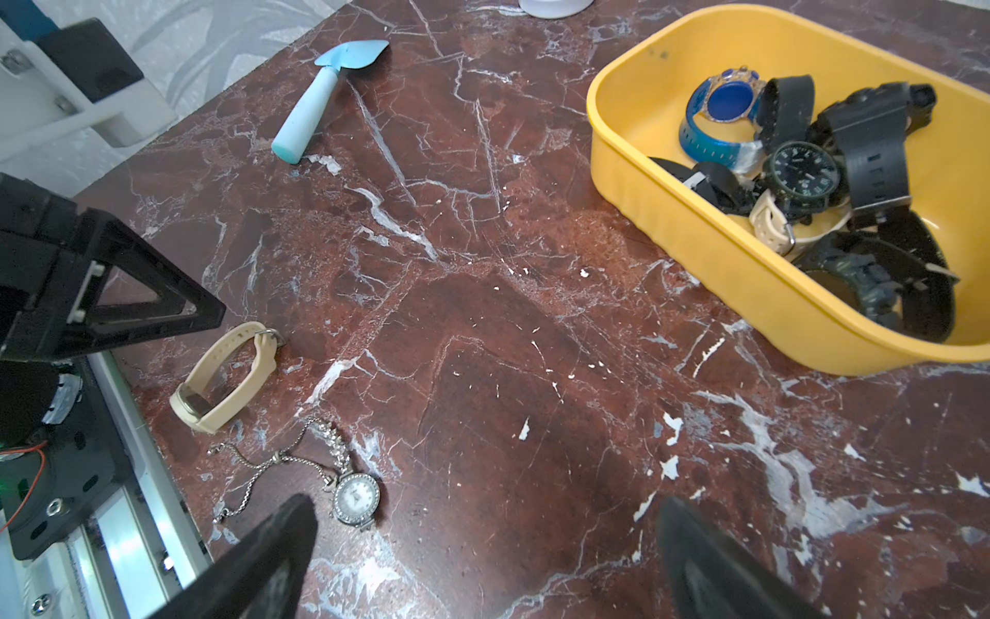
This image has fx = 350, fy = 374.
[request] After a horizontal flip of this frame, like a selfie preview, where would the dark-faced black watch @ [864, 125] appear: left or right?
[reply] left
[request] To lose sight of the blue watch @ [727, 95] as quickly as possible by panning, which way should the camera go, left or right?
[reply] left
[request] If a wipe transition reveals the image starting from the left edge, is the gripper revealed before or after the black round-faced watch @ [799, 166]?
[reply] before
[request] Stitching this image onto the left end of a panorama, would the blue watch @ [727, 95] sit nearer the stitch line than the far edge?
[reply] yes
